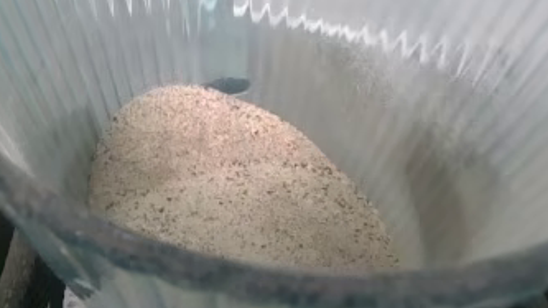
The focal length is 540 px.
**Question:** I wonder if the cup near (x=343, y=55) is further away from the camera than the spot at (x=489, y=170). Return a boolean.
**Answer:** true

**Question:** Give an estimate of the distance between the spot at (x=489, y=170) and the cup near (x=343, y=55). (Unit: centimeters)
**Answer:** 5.0 cm

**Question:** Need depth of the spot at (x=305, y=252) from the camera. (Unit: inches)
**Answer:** 5.7 in

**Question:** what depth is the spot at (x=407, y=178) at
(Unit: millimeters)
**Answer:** 142 mm

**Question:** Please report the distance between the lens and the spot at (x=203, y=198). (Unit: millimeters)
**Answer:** 149 mm

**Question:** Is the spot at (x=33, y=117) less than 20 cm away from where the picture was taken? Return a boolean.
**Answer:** true

